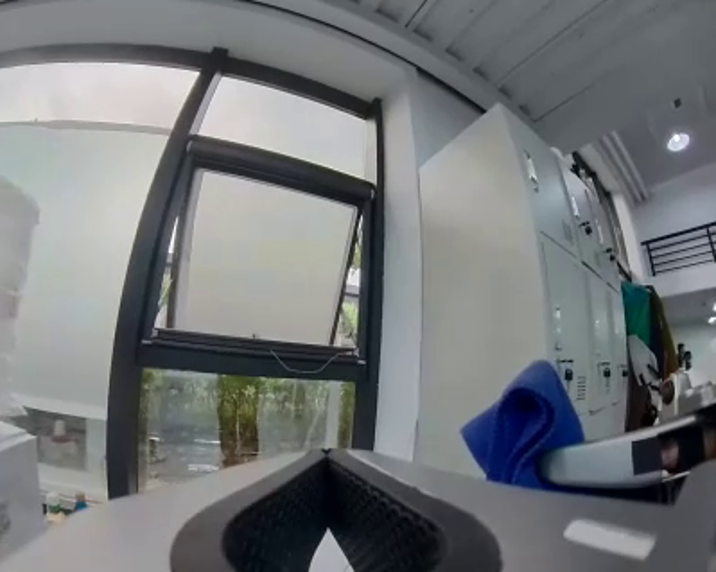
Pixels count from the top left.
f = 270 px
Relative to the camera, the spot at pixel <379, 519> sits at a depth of 6.6cm.
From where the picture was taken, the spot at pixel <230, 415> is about 91.4cm away.
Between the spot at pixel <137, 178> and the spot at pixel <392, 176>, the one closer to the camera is the spot at pixel <137, 178>.
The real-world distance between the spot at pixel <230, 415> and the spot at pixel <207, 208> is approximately 85.2cm.
